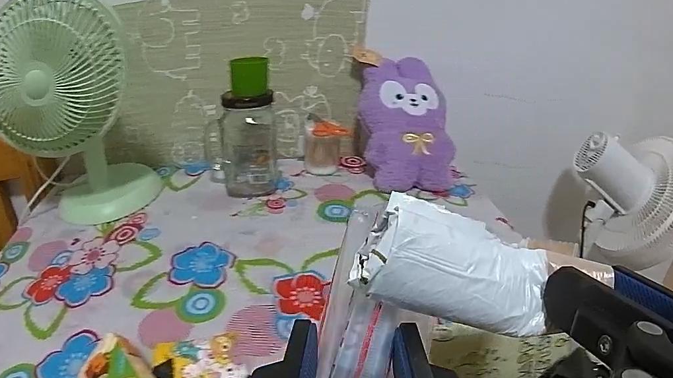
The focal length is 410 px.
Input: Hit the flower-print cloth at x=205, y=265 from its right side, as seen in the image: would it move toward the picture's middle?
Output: no
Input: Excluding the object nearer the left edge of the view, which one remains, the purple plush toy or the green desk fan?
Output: the purple plush toy
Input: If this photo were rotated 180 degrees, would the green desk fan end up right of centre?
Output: yes
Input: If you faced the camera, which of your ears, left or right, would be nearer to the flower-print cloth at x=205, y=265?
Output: right
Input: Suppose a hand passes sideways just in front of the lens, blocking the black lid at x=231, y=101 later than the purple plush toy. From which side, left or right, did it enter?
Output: right
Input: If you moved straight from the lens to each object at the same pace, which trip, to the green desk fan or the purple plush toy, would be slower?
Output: the purple plush toy
